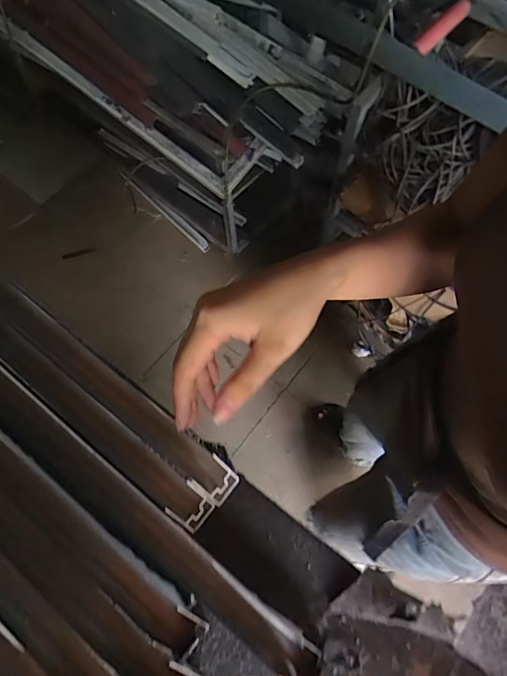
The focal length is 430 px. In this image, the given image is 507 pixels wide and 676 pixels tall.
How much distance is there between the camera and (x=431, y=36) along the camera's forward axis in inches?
36.55

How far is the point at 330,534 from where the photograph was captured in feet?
2.405

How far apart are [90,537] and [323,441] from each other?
1203 millimetres

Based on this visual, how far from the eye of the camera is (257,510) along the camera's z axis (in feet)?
1.280

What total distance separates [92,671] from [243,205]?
1657 mm

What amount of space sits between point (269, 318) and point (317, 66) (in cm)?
129.6

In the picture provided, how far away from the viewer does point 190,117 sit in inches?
48.59

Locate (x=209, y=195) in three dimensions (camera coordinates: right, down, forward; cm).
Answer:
(-13.8, -45.4, 136.8)

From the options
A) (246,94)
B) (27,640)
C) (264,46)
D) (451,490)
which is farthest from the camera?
(264,46)

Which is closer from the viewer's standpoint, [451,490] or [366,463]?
[451,490]

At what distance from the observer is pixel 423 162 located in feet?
3.321

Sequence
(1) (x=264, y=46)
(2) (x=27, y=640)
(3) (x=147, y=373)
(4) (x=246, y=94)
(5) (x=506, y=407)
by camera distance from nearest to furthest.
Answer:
(5) (x=506, y=407), (2) (x=27, y=640), (4) (x=246, y=94), (1) (x=264, y=46), (3) (x=147, y=373)

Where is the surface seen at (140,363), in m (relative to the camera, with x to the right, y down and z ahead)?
(-0.427, 0.096, 1.642)

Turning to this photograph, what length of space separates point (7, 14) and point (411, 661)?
6.417 feet

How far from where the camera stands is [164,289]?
69.76 inches

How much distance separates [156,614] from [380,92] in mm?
1121

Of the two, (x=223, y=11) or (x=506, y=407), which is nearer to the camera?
(x=506, y=407)

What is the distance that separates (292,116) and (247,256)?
0.788 metres

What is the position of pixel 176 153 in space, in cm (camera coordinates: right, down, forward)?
(-23.3, -55.8, 130.0)

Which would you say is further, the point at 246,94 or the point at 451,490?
the point at 246,94

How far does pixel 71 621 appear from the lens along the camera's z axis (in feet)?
1.103

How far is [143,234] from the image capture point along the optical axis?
73.54 inches

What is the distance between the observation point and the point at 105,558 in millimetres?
368
